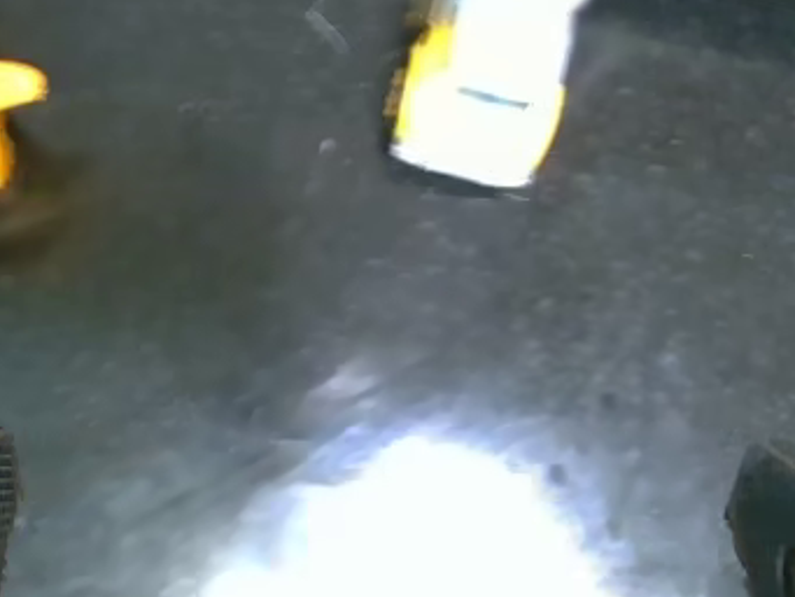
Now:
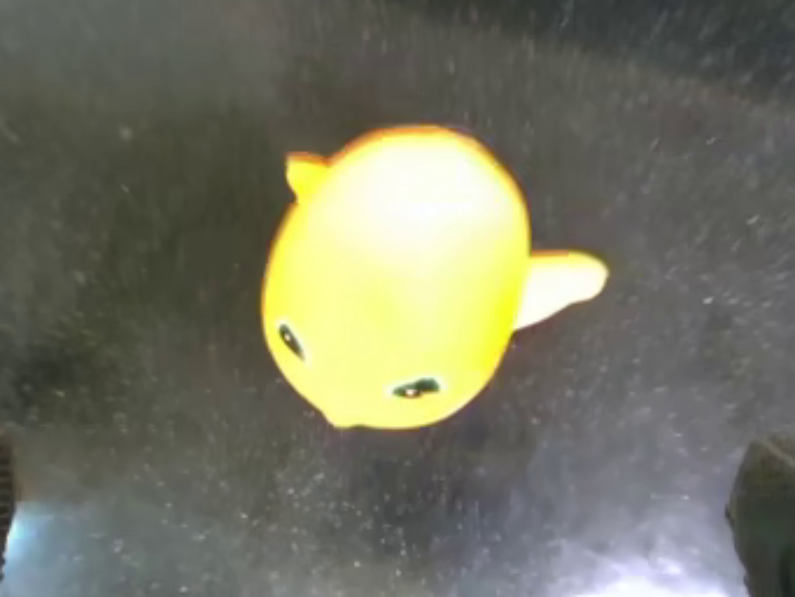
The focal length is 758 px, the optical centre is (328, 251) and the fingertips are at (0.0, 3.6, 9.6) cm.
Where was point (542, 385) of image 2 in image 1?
[52, 199]
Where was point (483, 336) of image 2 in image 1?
out of view
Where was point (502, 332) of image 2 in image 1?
out of view
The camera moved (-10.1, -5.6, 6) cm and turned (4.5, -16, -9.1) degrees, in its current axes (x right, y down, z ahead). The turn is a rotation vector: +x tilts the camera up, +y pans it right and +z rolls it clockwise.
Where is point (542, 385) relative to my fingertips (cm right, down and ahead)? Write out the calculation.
In image 1: (52, 199)
Lens distortion: small
With the camera's turn undone = (52, 199) rotated by (-4.5, 16, 9.1) degrees = (281, 236)
Parallax in x = 281 - 542 = -261 px
Pixels from centre = 281 - 328 = -47 px
Depth = (focal length * move right - pixels from centre * move ahead) / parallax = (758 * (-10.1) - (-47) * 6) / (-261) = (-7655.8 - (-282)) / (-261) = -7373.8 / (-261) = 28.3 cm
Right of the camera = (x - centre x) * depth / focal length = (542 - 328) * 28.3 / 758 = 8.0 cm
Down from the camera = (y - centre y) * depth / focal length = (385 - 251) * 28.3 / 758 = 5.0 cm
From the fingertips = (right, down, depth) - fingertips = (8.0, 5.0, 28.3) - (0.0, 3.6, 9.6) = (8.0, 1.4, 18.7) cm
If I closed now, would that point be between the fingertips? no
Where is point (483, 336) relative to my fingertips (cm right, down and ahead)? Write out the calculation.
In image 1: out of view, so can't triangulate
Depth by eye ≈ 17.2 cm
Right of the camera = (x - centre x) * depth / focal length = (483 - 328) * 17.2 / 758 = 3.5 cm
Down from the camera = (y - centre y) * depth / focal length = (336 - 251) * 17.2 / 758 = 1.9 cm
From the fingertips = (right, down, depth) - fingertips = (3.5, 1.9, 17.2) - (0.0, 3.6, 9.6) = (3.5, -1.7, 7.6) cm
If I closed now, would that point be between the fingertips? no
